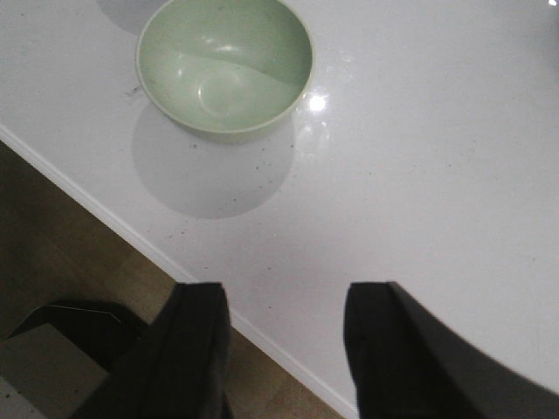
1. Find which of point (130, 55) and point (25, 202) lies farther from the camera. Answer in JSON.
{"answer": "point (25, 202)"}
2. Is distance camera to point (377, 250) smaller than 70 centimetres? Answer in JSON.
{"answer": true}
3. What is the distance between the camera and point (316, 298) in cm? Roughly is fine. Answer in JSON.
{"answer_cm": 33}
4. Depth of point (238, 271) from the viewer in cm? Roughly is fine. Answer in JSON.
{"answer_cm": 33}
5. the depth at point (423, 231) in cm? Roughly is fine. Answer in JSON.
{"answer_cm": 35}
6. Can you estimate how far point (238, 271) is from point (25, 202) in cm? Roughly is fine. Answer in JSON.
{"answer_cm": 96}
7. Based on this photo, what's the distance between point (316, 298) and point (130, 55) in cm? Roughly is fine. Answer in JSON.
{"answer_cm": 27}
